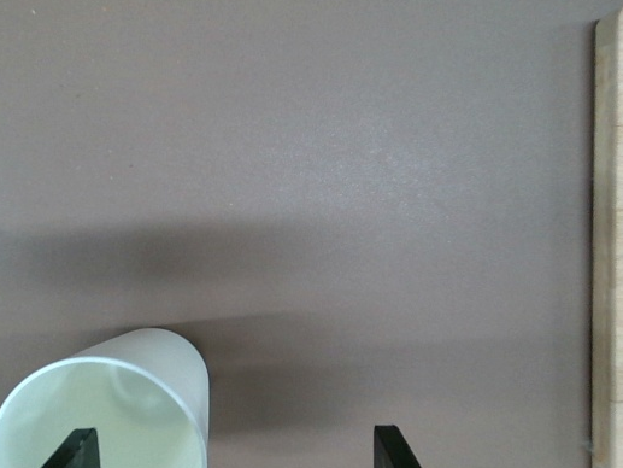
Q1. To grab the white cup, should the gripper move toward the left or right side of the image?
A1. Left.

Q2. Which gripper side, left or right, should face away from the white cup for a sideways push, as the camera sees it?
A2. Right.

